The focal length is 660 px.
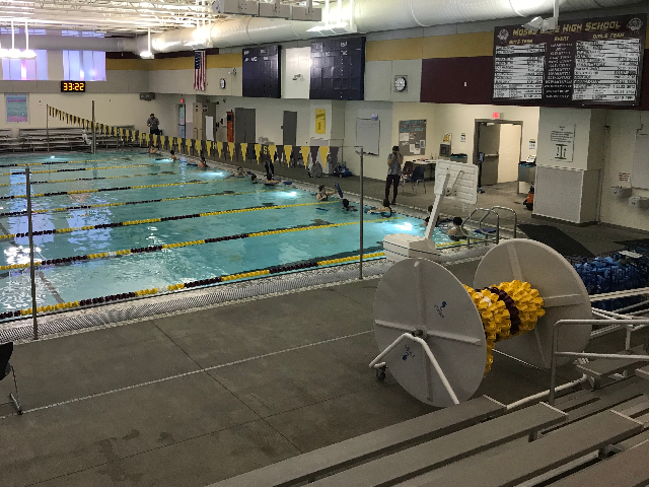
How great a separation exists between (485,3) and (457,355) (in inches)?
392

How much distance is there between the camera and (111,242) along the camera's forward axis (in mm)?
12586

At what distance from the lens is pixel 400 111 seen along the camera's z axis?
19391mm

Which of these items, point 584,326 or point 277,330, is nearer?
point 584,326

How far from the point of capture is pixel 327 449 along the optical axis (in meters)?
4.07

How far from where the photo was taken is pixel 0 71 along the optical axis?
29.7 m

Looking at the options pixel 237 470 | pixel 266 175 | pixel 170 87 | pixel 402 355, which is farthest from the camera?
pixel 170 87

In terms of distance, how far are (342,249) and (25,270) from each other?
5413 mm

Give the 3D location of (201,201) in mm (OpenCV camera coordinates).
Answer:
(-3174, -1084, 16953)

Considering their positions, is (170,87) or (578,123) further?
(170,87)

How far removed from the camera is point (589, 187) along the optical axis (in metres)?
13.8

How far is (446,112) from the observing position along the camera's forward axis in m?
19.8

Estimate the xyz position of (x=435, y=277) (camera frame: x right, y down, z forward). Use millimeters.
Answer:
(909, 278, 5387)

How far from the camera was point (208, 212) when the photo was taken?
15453 millimetres

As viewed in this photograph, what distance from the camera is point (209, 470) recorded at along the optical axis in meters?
4.70

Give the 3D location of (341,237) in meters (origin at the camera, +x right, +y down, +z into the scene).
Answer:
(0.33, -0.11, 13.13)

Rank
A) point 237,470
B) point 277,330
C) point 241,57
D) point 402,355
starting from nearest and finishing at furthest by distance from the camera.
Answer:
point 237,470 → point 402,355 → point 277,330 → point 241,57

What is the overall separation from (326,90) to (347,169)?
2.61 m

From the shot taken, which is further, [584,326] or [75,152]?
[75,152]

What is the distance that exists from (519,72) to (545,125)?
4.22 ft

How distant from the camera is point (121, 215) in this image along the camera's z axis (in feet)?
49.5

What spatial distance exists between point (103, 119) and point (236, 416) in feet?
98.4

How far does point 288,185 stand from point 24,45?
55.5 feet
